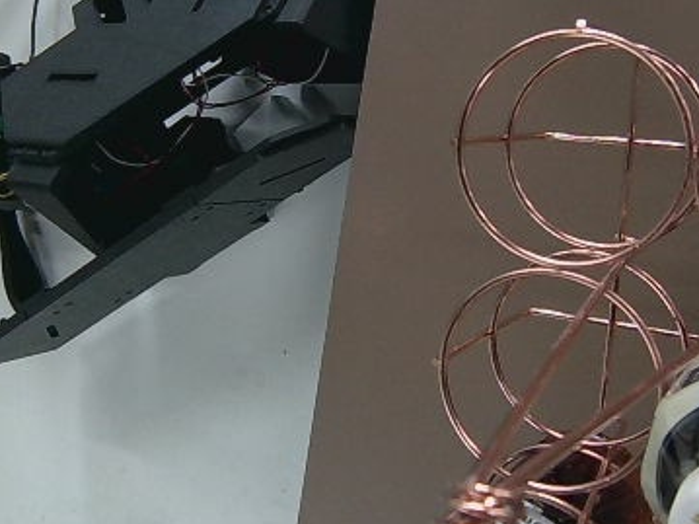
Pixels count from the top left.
Operator: I'd like to know how much farther pixel column 51, row 382 is than pixel column 622, row 129 from where the camera is. Report lengths in inches. Leave out the unit.
Robot: 14.4
Operator: How far off is pixel column 238, row 489 from whoever took this picture in inches? Leave out the unit.
Robot: 31.4
Operator: What's the z-distance of pixel column 596, row 20 from the camera in inches? Leave out the unit.
Robot: 20.6
